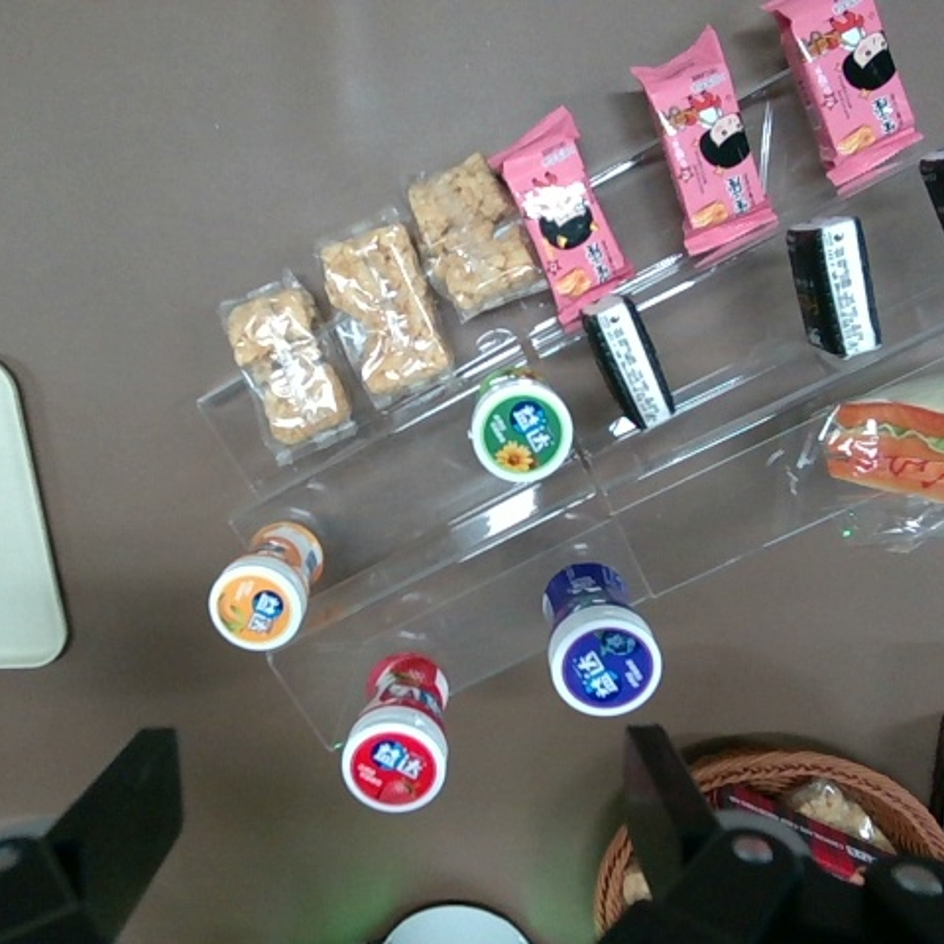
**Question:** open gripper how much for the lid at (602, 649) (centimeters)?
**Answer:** 5.5 cm

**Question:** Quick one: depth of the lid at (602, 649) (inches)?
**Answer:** Around 14.8 in.

